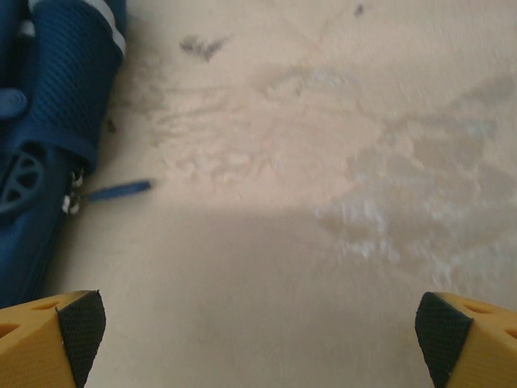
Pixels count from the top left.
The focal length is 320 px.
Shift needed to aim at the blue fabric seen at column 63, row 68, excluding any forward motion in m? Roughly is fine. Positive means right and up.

(-0.09, +0.06)

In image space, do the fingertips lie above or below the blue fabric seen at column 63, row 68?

below

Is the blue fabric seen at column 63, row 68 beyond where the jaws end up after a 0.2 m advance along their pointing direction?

no

